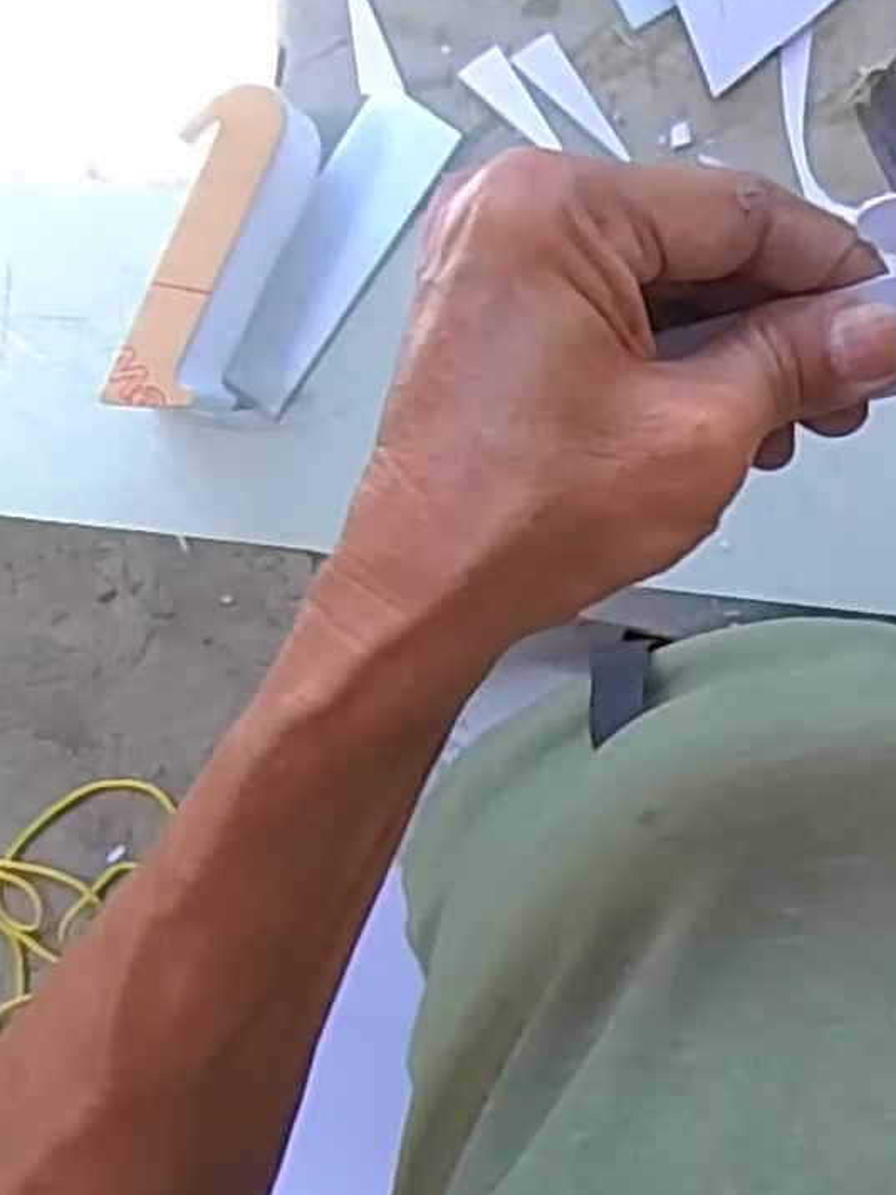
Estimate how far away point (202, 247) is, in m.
0.46
